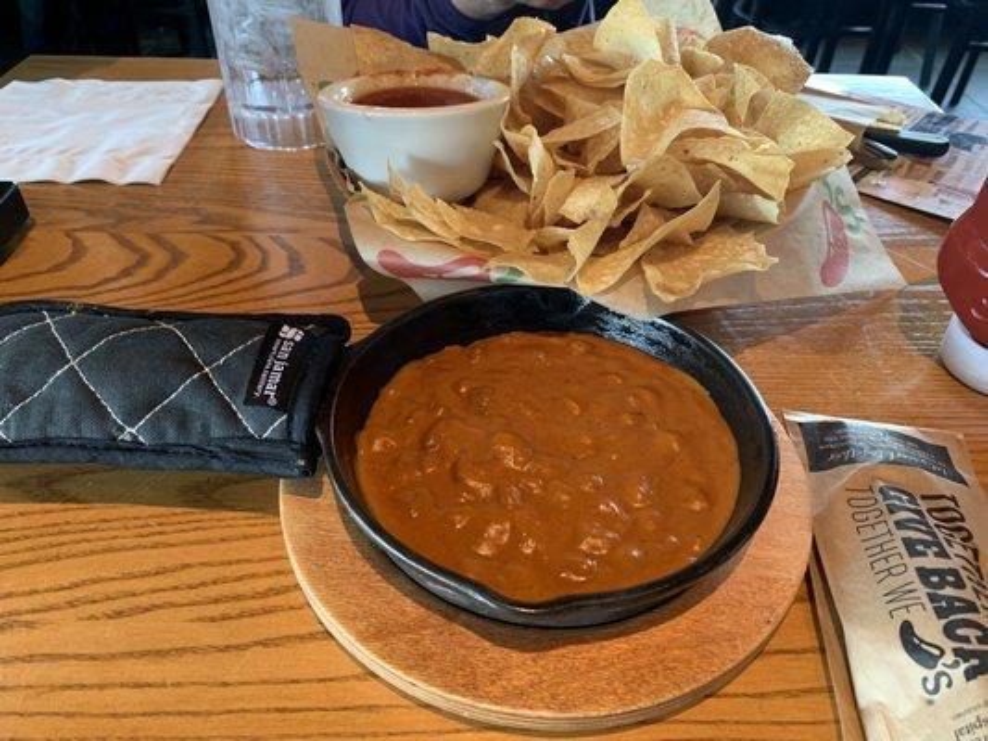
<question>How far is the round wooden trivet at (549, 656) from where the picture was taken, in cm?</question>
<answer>39.7</answer>
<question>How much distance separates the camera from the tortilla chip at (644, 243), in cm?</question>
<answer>51.6</answer>
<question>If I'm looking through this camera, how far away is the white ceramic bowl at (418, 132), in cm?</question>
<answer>55.1</answer>
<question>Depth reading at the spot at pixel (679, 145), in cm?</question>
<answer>52.8</answer>
